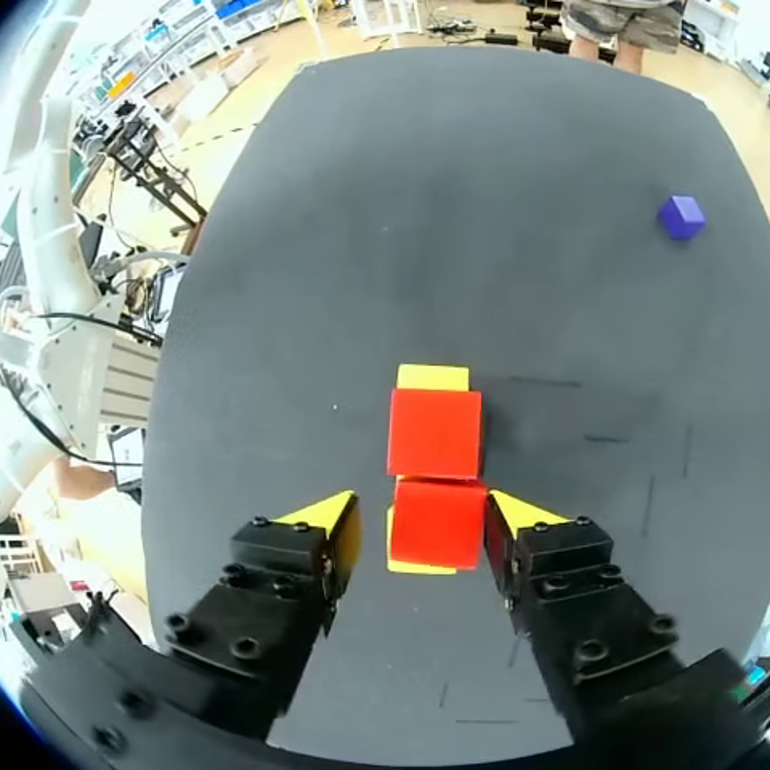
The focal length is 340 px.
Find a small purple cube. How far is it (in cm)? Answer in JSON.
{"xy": [682, 217], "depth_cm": 21.2}
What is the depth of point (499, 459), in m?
0.220
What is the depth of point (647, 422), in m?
0.212
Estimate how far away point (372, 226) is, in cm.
26.6
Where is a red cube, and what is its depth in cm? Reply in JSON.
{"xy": [435, 424], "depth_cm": 11.3}
